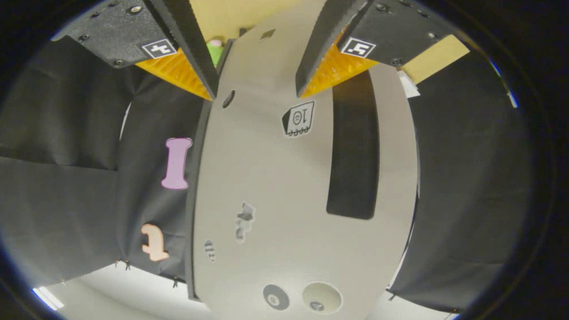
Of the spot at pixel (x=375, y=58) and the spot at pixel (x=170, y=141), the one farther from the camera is the spot at pixel (x=170, y=141).
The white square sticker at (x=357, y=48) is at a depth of 0.072 m.
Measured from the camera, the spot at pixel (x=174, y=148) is 0.944 m away.
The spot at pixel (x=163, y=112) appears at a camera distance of 0.961 m.
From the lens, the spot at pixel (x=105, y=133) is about 0.722 m away.
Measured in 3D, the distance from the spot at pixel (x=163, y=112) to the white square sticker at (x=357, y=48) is 1.224 m.
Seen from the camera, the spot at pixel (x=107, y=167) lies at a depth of 0.761 m.
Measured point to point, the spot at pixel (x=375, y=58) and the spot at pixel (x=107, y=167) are 1.330 m apart.
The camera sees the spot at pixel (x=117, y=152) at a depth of 0.851 m.
